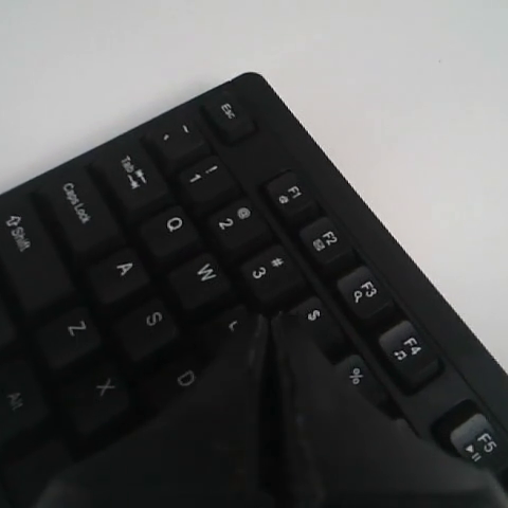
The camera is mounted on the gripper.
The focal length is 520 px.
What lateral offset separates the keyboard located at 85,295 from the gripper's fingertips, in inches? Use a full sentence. To be in line with the keyboard located at 85,295, the fingertips should slide 2 in left.
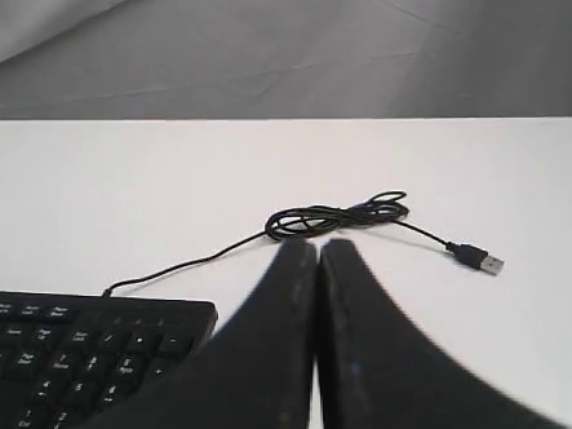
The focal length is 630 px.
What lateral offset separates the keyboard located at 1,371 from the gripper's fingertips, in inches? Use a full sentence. To be in line with the keyboard located at 1,371, the fingertips should slide 7 in left.
